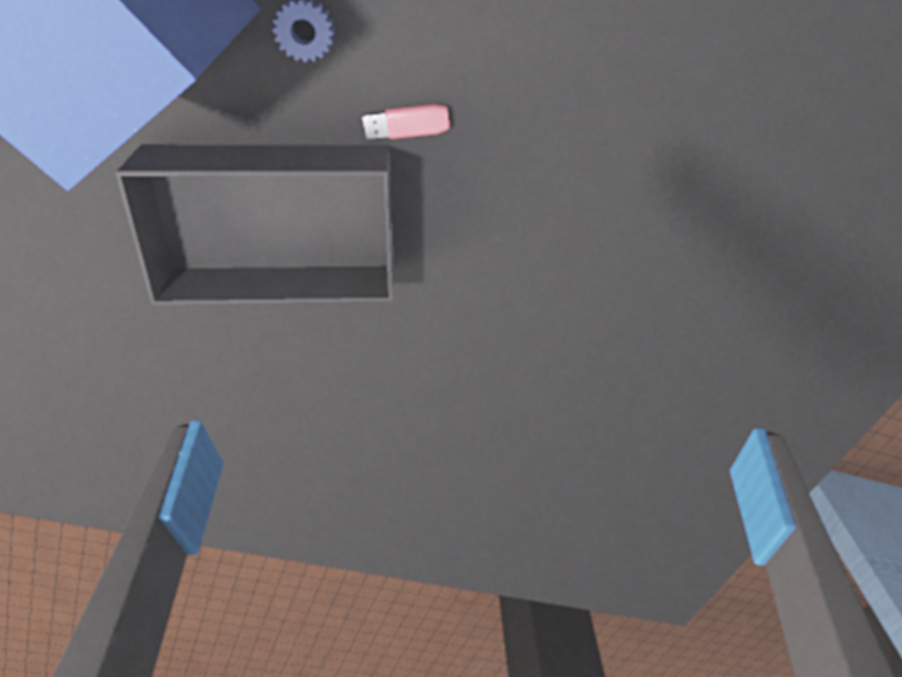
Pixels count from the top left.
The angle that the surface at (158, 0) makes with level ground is 90 deg.
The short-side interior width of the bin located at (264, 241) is 7cm.
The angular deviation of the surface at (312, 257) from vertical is 89 deg.
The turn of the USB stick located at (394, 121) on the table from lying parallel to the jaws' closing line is 5 deg.
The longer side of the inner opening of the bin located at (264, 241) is 12cm.
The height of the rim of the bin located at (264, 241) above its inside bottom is 3cm.
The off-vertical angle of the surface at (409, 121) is 88 deg.
